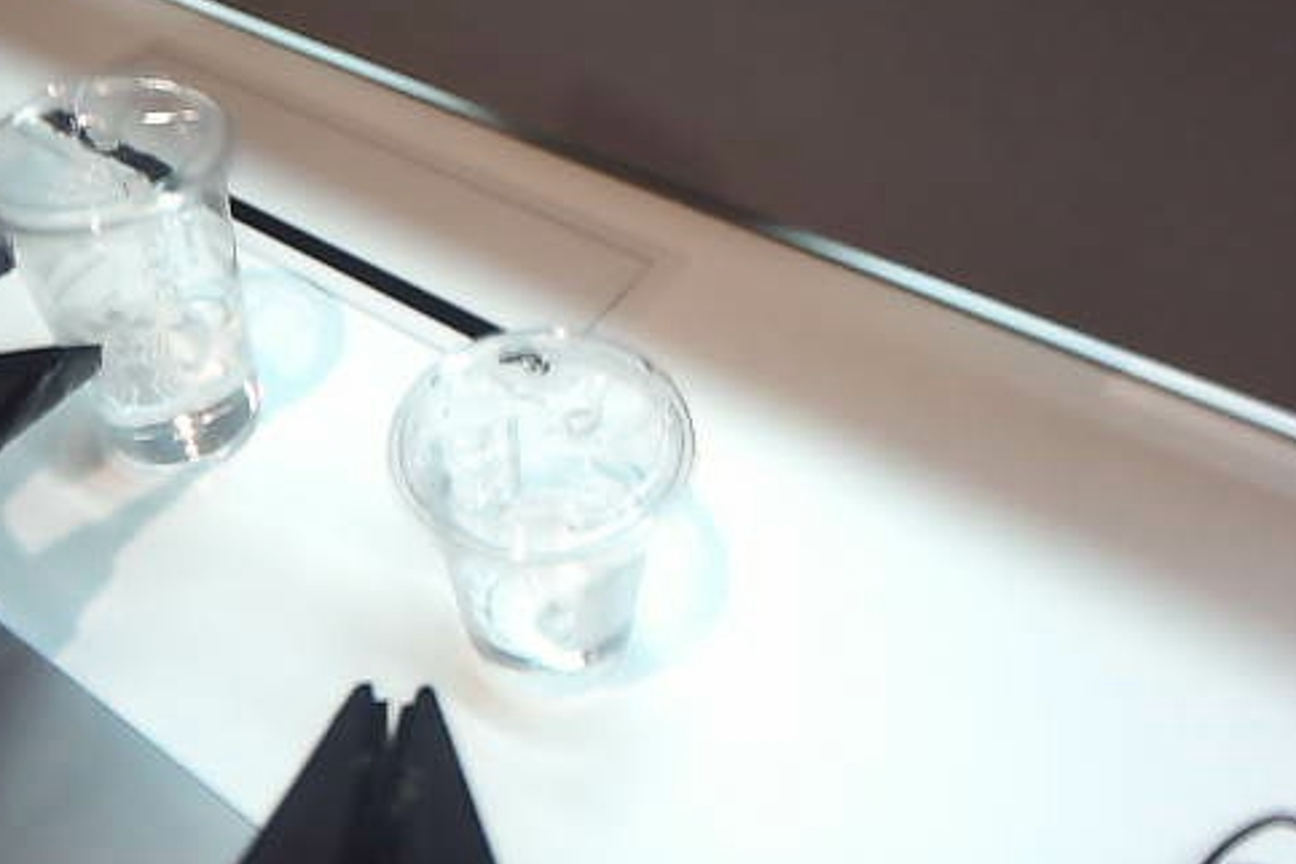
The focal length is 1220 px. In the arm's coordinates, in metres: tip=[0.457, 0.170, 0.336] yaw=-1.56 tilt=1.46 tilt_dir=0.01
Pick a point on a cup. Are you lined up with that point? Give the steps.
Cup: pixel (543, 444)
Going straight down, the gripper lands: below the picture
Gap right in the picture ~ 0.012 m
Gap up in the picture ~ 0.212 m
Picture right, in the arm's axes = (cos(yaw), sin(yaw)) = (cos(-1.56), sin(-1.56)) = (0.011, -1.000)
Picture up, in the arm's axes = (-sin(yaw), cos(yaw)) = (1.000, 0.011)
Move = gap right * picture right + gap up * picture up = 0.012 * (0.011, -1.000) + 0.212 * (1.000, 0.011) = (0.212, -0.010) m
Target = tip + move = (0.457, 0.170) + (0.212, -0.010) = (0.669, 0.160) m
Distance to move = sqrt(0.212**2 + (-0.010)**2) = 0.212 m
Lined up (within 0.02 m)? 0.212 >= 0.02, so no
